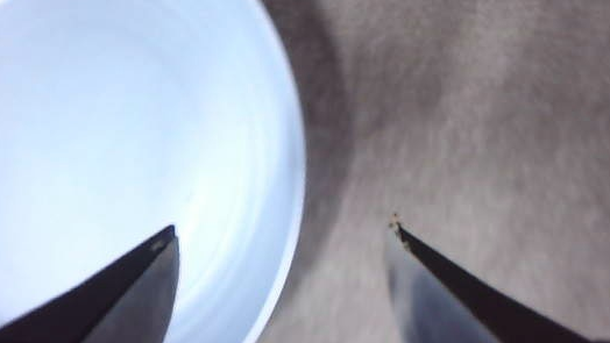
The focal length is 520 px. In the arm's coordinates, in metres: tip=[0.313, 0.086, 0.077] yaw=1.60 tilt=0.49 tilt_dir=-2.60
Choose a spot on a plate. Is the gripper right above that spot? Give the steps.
Plate: pixel (101, 92)
Going straight down, the gripper lands at: (332, 230)
Error right in the image: about -0.093 m
Error up in the image: about 0.053 m
Image right, in the arm's axes = (cos(yaw), sin(yaw)) = (cos(1.60), sin(1.60)) = (-0.029, 1.000)
Image up, in the arm's axes = (-sin(yaw), cos(yaw)) = (-1.000, -0.029)
Move = error right * image right + error up * image up = -0.093 * (-0.029, 1.000) + 0.053 * (-1.000, -0.029) = (-0.050, -0.095) m
New position = tip + move = (0.313, 0.086) + (-0.050, -0.095) = (0.263, -0.009) m
Length of the move = sqrt((-0.050)^2 + (-0.095)^2) = 0.107 m
Lined up (within 0.02 m)? 0.107 >= 0.02, so no
